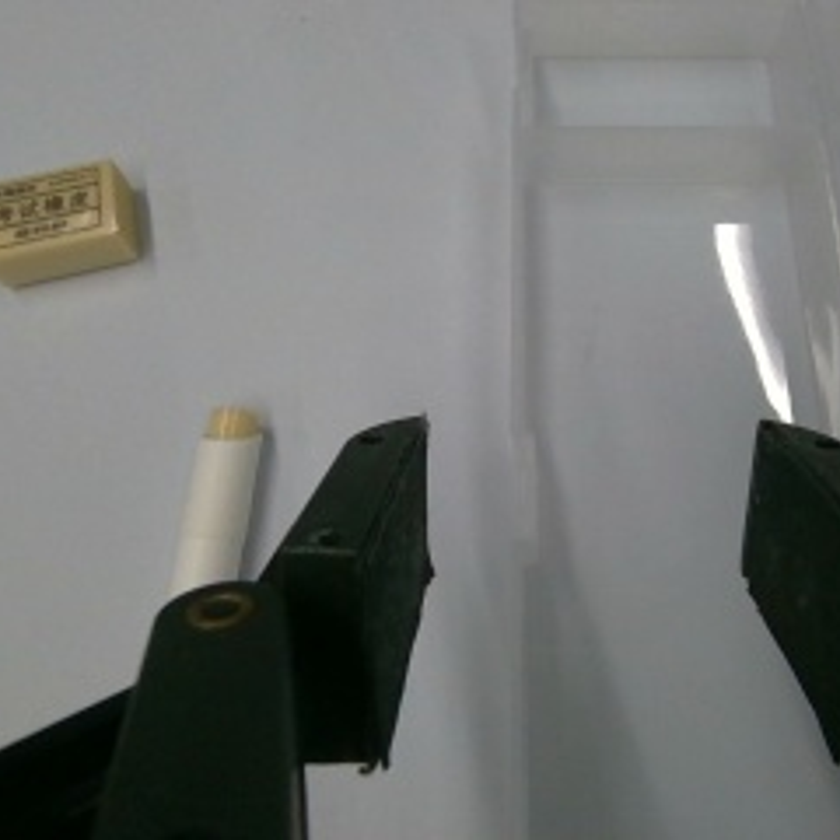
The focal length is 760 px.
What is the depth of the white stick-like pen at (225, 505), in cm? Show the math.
Actual size ≈ 1.2 cm
Opposite edges: (190, 499), (249, 510)
Size in pixels = √((249 - 190)² + (510 - 499)²) = 60 px
Depth = focal length × actual size / size in pixels = 760 × 1.2 / 60 = 15.2 cm
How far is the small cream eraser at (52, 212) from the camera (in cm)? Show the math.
Actual size ≈ 2.4 cm
Opposite edges: (45, 176), (65, 275)
Size in pixels = √((65 - 45)² + (275 - 176)²) = 101 px
Depth = focal length × actual size / size in pixels = 760 × 2.4 / 101 = 18.1 cm
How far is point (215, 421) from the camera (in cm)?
16.2
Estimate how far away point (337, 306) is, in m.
0.18
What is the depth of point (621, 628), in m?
0.15
